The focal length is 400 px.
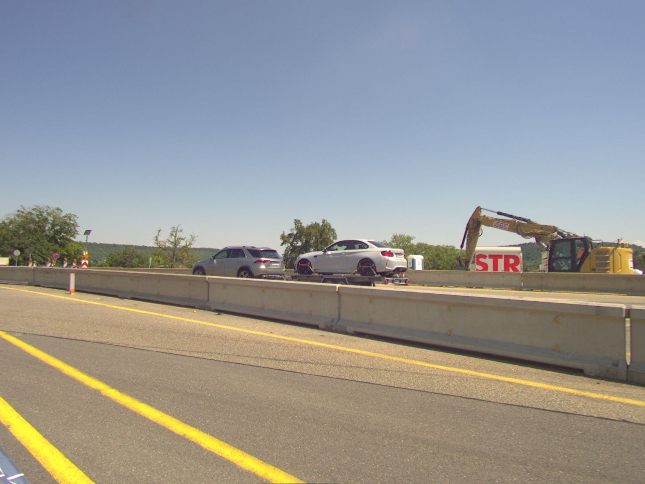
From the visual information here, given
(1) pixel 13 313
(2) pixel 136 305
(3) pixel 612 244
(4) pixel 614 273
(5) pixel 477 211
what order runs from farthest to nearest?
(5) pixel 477 211, (3) pixel 612 244, (4) pixel 614 273, (2) pixel 136 305, (1) pixel 13 313

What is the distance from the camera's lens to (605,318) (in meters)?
4.72

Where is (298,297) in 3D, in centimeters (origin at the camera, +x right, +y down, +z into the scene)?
(-47, 103, 772)

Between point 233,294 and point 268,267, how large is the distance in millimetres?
7393

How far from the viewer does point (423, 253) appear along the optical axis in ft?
46.1

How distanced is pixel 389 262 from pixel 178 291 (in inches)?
268

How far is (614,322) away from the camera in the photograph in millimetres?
4666

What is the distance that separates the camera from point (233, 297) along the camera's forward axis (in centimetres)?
905

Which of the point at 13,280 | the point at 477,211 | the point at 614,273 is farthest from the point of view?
the point at 477,211

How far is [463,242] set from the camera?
84.4 ft

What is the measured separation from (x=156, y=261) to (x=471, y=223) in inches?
2372

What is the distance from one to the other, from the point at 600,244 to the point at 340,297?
1825 cm

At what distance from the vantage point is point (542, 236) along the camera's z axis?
22.8m

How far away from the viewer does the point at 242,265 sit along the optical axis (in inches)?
676

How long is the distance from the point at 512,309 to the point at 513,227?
67.2 ft

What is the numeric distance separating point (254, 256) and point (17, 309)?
29.6 ft

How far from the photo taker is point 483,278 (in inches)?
760

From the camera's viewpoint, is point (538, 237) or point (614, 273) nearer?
point (614, 273)

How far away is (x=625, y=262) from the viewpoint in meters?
19.7

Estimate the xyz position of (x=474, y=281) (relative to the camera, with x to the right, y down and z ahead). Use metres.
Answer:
(7.19, 1.81, 19.54)

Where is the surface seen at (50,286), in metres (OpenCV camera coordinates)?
(-10.69, 1.69, 15.31)

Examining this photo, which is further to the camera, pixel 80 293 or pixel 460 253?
pixel 460 253
